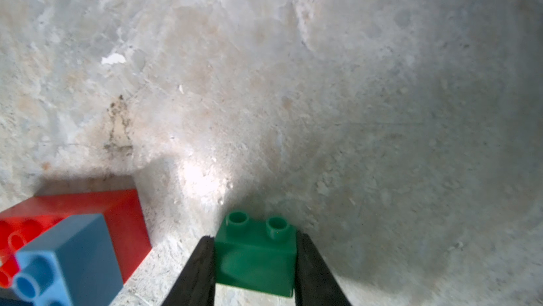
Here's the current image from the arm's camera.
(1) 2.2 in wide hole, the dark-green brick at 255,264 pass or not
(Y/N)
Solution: Y
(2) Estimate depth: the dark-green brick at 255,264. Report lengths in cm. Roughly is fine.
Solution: 8
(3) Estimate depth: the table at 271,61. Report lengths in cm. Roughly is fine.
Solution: 8
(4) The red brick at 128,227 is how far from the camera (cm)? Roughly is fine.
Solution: 9
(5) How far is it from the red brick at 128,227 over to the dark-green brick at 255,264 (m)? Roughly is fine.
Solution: 0.06
